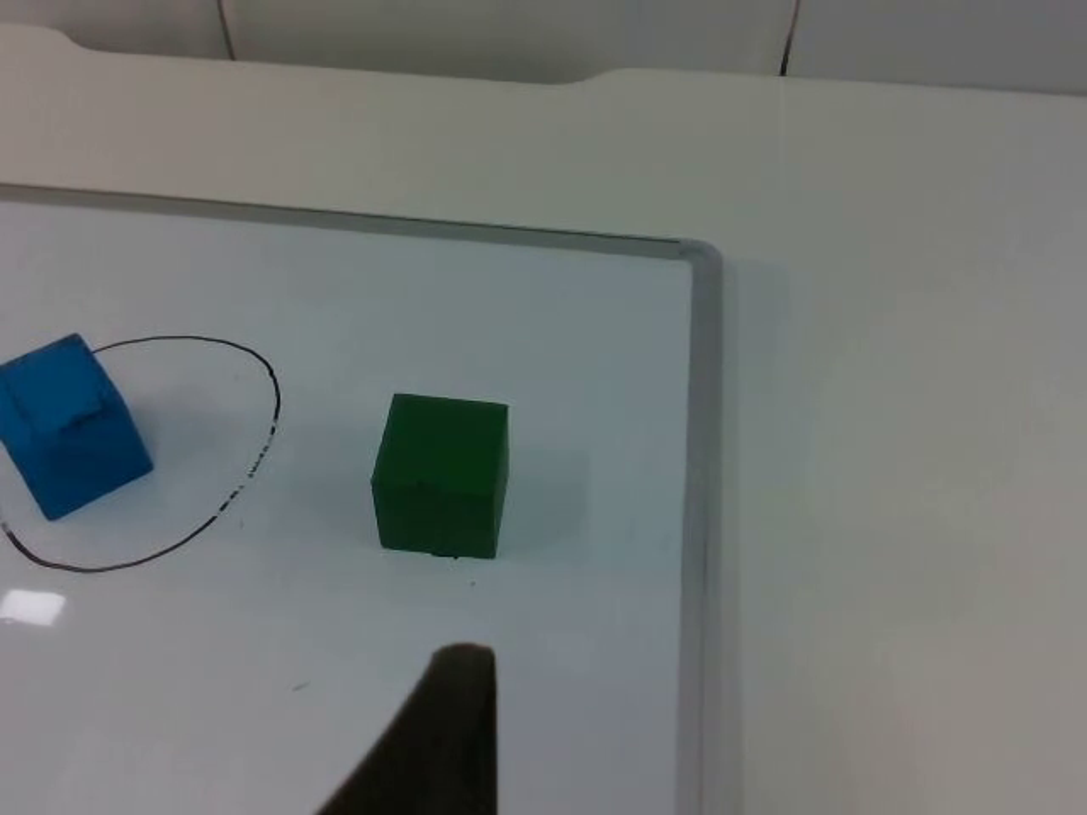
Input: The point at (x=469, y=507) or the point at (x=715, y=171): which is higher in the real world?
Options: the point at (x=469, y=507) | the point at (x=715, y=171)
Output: the point at (x=469, y=507)
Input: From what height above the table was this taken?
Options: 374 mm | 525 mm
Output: 374 mm
